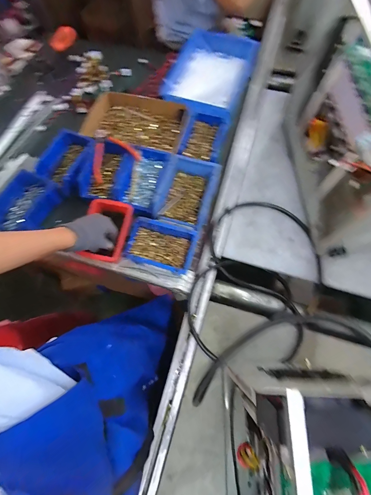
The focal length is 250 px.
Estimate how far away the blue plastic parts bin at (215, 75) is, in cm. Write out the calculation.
Edge pixels: (224, 33), (193, 112)
Real span ≈ 26.3 cm
Apparent span = sqrt((224 - 193)^2 + (112 - 33)^2) = 85 px
Distance from the camera = focal length * real span / apparent span = 250 * 26.3 / 85 = 77.4 cm
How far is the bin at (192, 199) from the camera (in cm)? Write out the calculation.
Edge pixels: (195, 159), (177, 223)
Real span ≈ 17.3 cm
Apparent span = sqrt((195 - 177)^2 + (223 - 159)^2) = 66 px
Distance from the camera = focal length * real span / apparent span = 250 * 17.3 / 66 = 65.5 cm
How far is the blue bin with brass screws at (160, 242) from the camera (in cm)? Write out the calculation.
Edge pixels: (129, 235), (194, 254)
Real span ≈ 15.9 cm
Apparent span = sqrt((194 - 129)^2 + (254 - 235)^2) = 68 px
Distance from the camera = focal length * real span / apparent span = 250 * 15.9 / 68 = 58.5 cm
